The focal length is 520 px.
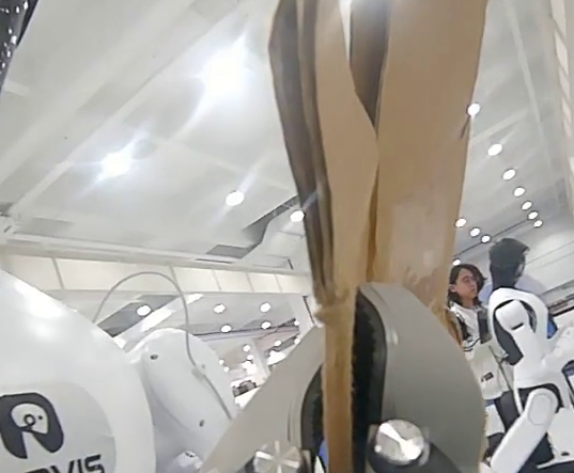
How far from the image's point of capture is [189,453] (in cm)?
44.1

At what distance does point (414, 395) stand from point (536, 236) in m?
6.898

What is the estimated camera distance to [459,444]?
90 mm

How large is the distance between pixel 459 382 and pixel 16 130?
4.630 meters

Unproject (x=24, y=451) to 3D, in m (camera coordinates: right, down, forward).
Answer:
(-0.111, 0.091, 0.212)

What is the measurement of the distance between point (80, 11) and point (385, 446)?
422.5 centimetres

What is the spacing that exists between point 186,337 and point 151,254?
5.598 m

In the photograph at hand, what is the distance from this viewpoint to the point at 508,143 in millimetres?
6447

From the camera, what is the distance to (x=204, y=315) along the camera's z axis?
6140 millimetres

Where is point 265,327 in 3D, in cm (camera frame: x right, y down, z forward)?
(-19.2, 110.2, 624.9)

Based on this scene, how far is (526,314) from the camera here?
2.245 m

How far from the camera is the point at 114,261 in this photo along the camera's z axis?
5737 mm

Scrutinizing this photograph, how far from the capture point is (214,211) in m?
5.986

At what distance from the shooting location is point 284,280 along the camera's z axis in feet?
21.514

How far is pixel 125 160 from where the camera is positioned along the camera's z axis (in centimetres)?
495.0

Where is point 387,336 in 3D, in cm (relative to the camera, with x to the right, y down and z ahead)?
(2.1, 1.9, 9.8)

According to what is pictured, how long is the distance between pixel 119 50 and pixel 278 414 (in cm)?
420.9
